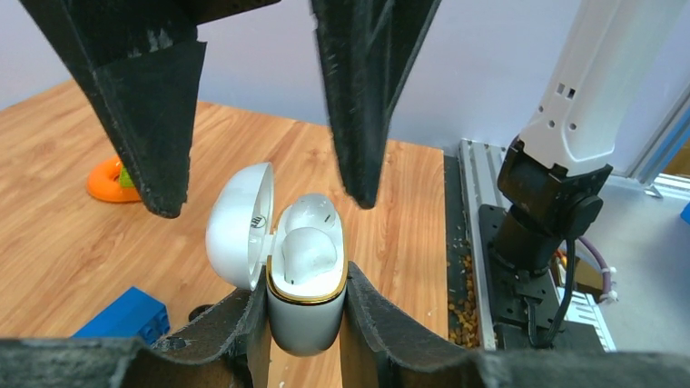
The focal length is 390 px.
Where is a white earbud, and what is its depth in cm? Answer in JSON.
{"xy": [309, 249], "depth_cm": 10.2}
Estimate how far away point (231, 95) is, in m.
0.754
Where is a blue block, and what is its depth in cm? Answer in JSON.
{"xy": [135, 317], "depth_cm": 31.7}
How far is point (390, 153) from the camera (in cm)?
64.3
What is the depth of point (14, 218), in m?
0.437
